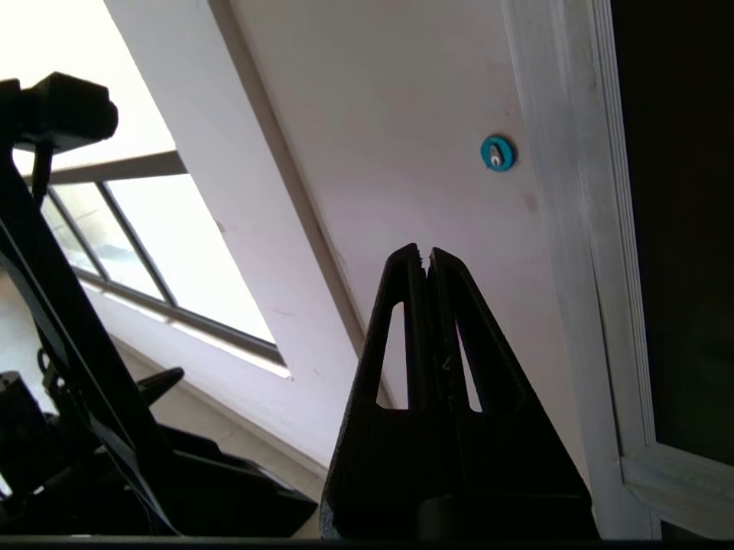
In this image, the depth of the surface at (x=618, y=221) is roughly 354 millimeters.
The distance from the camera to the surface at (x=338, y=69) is 781 millimeters.
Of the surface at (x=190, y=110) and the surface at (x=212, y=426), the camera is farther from the surface at (x=212, y=426).
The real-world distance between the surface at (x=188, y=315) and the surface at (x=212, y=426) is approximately 570 millimeters.
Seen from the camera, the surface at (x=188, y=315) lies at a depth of 2256 millimeters.
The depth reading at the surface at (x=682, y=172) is 313 millimeters.
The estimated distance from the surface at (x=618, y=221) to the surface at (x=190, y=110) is 1013 millimeters.
